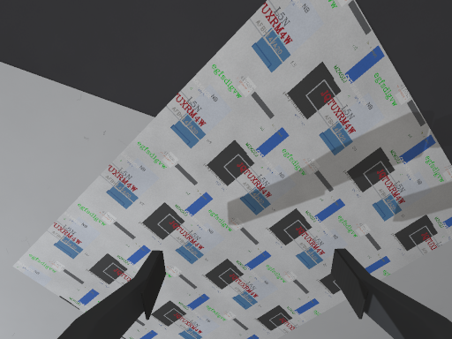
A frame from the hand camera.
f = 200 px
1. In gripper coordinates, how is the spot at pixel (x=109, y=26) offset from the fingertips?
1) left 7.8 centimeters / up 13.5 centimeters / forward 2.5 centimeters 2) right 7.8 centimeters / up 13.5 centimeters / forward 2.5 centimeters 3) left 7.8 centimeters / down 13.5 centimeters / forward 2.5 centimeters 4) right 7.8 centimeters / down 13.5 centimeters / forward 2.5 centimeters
1) left 7.8 centimeters / up 13.5 centimeters / forward 2.5 centimeters
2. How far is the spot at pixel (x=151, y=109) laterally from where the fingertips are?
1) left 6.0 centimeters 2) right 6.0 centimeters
1) left 6.0 centimeters
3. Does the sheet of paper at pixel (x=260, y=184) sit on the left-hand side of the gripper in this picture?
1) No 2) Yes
1) No
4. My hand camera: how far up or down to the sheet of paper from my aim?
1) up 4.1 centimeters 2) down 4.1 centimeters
1) up 4.1 centimeters
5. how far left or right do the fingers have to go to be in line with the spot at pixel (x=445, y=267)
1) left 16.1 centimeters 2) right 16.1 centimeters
2) right 16.1 centimeters
